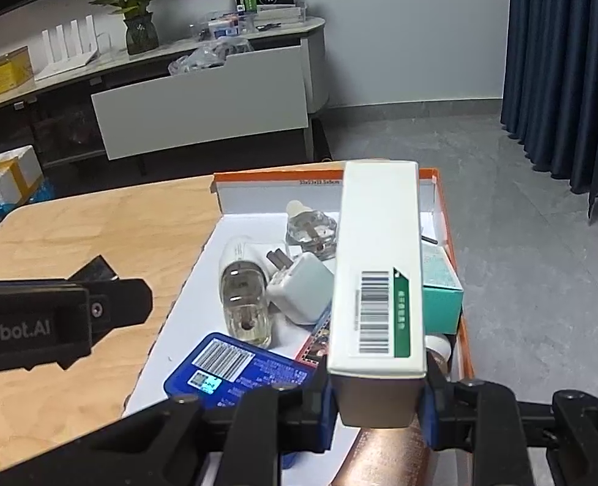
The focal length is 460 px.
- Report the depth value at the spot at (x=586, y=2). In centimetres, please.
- 90.1 cm
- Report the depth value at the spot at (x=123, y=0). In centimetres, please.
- 120.7 cm
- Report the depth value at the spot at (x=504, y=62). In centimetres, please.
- 154.5 cm
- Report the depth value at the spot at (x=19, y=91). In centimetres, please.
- 129.2 cm
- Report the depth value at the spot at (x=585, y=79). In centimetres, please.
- 97.9 cm
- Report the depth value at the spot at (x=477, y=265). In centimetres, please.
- 95.8 cm
